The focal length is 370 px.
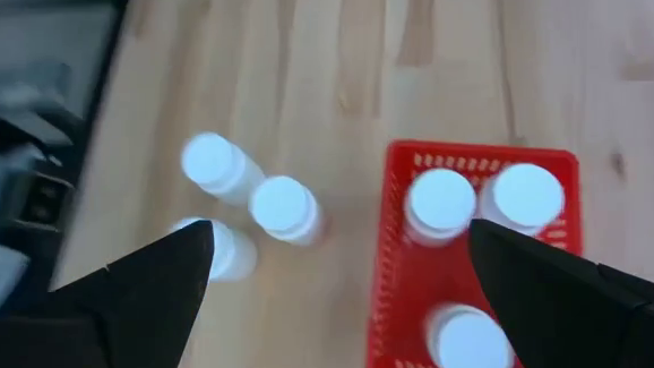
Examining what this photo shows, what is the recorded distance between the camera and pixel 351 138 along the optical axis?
308mm

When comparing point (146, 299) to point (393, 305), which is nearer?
point (146, 299)

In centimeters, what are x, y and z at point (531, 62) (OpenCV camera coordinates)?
(16.7, -9.9, 30.2)

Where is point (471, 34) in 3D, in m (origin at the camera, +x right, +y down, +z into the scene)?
(0.124, -0.129, 0.317)

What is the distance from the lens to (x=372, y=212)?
0.949 ft

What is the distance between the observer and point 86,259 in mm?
316

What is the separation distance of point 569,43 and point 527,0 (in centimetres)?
5.3

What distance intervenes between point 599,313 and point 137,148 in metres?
0.358

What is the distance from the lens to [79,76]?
1.234 ft

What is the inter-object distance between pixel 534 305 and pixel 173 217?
29.1 cm

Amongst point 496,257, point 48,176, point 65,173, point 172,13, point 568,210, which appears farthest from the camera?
point 172,13

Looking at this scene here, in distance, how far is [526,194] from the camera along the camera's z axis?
20.4 cm

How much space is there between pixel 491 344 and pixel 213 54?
331 millimetres

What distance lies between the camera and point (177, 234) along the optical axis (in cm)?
9.0

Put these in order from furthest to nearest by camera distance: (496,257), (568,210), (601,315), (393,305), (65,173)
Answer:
(65,173)
(393,305)
(568,210)
(496,257)
(601,315)

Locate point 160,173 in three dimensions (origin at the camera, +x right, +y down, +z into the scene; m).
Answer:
(-0.151, -0.009, 0.328)

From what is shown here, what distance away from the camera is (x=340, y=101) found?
1.048 ft

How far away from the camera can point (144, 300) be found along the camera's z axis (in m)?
0.068

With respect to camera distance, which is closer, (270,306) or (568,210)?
(568,210)

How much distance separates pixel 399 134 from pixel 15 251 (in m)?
0.347

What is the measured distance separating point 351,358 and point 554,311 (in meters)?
0.213

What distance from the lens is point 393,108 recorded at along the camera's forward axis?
1.018 feet
